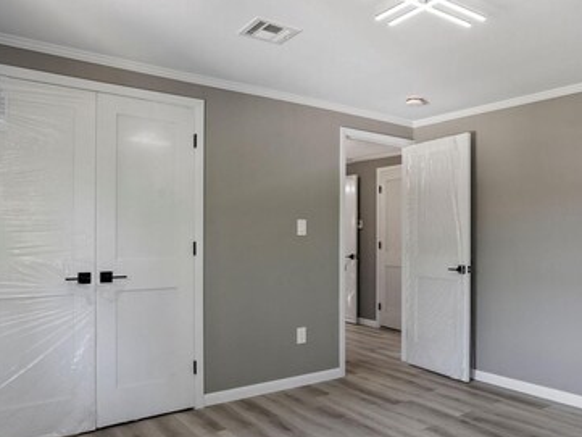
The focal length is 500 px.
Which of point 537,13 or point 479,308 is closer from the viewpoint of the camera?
point 537,13

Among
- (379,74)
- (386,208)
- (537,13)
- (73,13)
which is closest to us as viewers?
(537,13)

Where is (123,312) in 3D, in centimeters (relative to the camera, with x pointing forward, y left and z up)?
(355, 108, -63)

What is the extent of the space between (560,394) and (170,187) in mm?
3252

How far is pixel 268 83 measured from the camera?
3964 millimetres

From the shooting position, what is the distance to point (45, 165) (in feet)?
11.0

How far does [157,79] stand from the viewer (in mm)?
3755

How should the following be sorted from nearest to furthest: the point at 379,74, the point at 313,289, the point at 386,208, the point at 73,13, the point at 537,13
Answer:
1. the point at 537,13
2. the point at 73,13
3. the point at 379,74
4. the point at 313,289
5. the point at 386,208

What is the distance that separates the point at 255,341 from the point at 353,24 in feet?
7.99

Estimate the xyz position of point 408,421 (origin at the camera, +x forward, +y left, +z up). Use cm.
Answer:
(328, -80, -139)

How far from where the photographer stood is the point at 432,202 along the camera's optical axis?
453 centimetres

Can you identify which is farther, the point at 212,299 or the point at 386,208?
the point at 386,208

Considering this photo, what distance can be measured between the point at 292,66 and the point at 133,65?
105 centimetres

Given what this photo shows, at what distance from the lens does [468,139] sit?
4.20m

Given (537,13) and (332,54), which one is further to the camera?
(332,54)

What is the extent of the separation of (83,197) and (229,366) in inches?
61.4

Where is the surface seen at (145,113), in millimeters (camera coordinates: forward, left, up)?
(3690, 942, 692)

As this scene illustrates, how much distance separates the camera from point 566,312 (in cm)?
348

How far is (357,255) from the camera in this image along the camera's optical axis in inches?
287

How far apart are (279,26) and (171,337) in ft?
7.18

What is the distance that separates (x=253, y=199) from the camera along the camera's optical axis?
13.4 feet

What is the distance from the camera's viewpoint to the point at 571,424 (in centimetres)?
304

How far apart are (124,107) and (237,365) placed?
1.99 m
